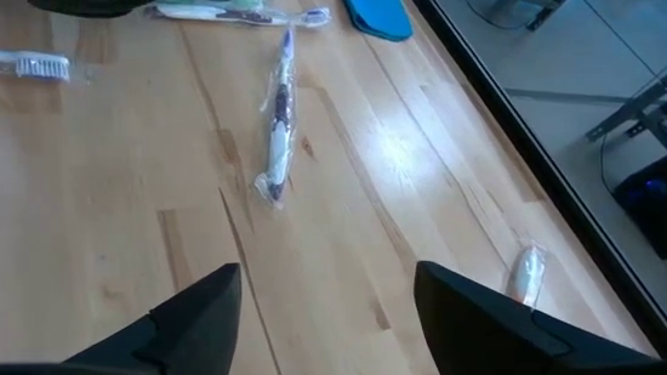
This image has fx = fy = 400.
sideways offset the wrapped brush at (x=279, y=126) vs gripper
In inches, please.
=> Should be 1.1 in to the left.
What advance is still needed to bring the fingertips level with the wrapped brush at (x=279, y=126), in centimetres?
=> Approx. 22.1 cm.
